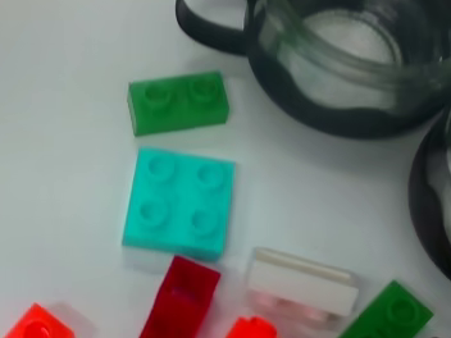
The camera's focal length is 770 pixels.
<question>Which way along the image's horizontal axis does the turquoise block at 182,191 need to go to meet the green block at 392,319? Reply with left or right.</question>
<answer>right</answer>
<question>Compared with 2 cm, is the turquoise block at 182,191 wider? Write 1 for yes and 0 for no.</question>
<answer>1</answer>
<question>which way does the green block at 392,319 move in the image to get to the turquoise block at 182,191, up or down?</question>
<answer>up</answer>
